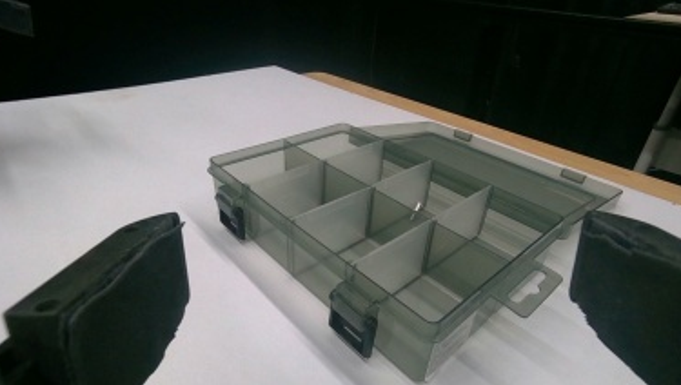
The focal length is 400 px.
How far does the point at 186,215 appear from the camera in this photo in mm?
282

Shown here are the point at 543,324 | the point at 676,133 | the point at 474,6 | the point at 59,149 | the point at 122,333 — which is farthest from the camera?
the point at 676,133

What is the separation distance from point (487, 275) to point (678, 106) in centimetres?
145.4

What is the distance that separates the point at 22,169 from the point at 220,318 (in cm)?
25.6

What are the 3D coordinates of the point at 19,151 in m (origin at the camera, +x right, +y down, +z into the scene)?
(-0.294, -0.037, 0.359)

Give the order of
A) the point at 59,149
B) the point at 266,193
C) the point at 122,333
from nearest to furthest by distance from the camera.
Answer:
the point at 122,333
the point at 266,193
the point at 59,149

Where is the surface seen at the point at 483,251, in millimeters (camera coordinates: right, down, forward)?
(71, 29, 193)

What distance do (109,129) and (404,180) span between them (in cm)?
32.5

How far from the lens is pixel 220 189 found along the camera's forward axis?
0.257m

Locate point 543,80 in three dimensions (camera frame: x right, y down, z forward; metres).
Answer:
(0.756, -0.414, 1.462)

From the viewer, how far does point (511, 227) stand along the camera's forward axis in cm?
25.4

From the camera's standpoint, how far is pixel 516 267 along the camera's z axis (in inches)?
7.36

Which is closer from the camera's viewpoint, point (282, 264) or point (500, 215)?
point (282, 264)

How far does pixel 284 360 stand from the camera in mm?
183

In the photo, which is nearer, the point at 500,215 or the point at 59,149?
the point at 500,215

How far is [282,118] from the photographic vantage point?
463mm

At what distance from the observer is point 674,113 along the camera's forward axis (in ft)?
4.040

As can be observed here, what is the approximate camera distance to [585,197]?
0.318m

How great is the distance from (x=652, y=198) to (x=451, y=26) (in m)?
1.257

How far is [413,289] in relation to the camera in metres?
0.225

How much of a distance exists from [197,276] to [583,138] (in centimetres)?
159.9
